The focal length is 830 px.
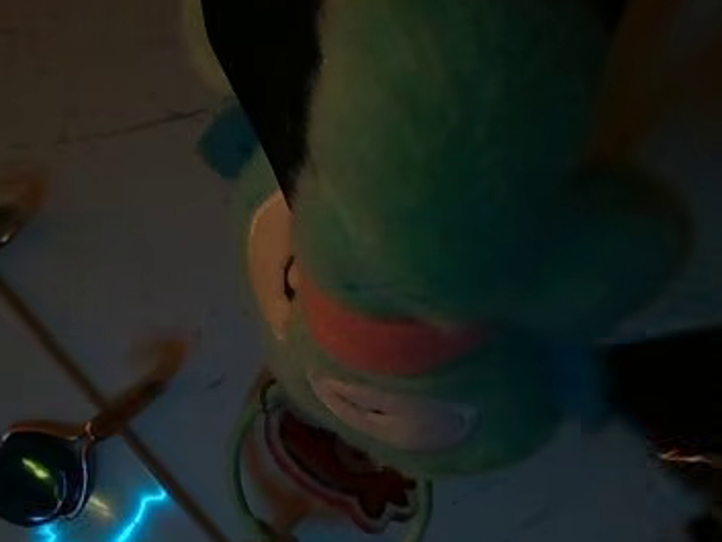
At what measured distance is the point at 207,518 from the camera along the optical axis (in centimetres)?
20.4

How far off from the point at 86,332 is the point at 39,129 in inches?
1.89

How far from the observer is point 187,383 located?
0.20 metres

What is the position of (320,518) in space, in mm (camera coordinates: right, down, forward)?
(-10, 62, 204)

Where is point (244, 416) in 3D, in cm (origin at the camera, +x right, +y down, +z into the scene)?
(-2.8, 3.5, 19.8)

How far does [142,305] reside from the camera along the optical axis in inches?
7.51

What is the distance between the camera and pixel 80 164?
18.3 cm

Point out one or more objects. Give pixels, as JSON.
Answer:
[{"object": "plush", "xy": [455, 221]}]

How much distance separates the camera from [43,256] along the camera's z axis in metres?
0.19

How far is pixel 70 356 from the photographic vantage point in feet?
0.64

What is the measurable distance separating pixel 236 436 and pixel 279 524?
0.03 meters

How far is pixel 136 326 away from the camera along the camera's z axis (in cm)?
19.2

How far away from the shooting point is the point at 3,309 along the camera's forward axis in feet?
0.63
